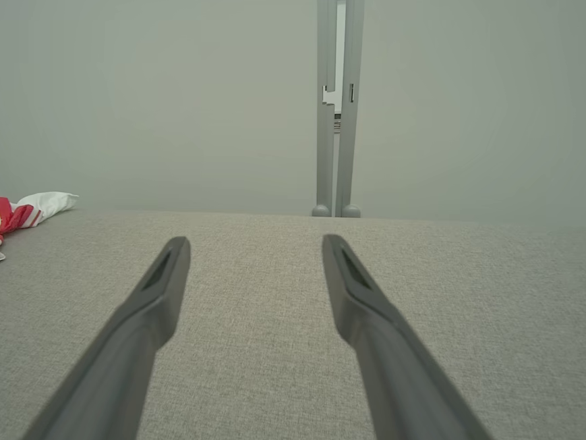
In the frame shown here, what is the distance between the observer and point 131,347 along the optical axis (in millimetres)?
66

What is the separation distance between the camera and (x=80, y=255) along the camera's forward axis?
0.367 meters

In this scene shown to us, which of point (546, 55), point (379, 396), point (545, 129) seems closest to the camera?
point (379, 396)

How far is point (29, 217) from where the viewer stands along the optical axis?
43.9cm

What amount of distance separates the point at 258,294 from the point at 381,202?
53.7cm

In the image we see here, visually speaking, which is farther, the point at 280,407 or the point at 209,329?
the point at 209,329

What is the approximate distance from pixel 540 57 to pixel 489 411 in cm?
63.9

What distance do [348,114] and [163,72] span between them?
0.406 m

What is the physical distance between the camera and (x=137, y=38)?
656 millimetres

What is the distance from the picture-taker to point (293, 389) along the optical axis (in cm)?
22.6

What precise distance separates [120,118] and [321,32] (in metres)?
0.489

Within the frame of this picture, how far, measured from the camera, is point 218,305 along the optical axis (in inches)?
11.55

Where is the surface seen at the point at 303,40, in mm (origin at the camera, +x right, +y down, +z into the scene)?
(20, -344, 641)

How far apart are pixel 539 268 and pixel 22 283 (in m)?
0.536

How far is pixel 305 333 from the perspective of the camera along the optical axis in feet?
0.880

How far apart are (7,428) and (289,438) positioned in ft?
0.619

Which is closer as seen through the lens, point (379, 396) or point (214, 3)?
point (379, 396)

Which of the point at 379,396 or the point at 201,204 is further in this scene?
the point at 201,204

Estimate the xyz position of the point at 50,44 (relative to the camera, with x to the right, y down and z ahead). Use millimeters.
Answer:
(-551, -404, 671)

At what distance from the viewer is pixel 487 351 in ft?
0.852

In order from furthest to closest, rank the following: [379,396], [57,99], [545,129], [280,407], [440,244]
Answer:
[57,99] > [545,129] > [440,244] > [280,407] > [379,396]

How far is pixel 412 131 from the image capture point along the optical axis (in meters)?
0.701

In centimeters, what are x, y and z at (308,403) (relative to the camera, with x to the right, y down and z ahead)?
(1.0, 11.9, 21.8)
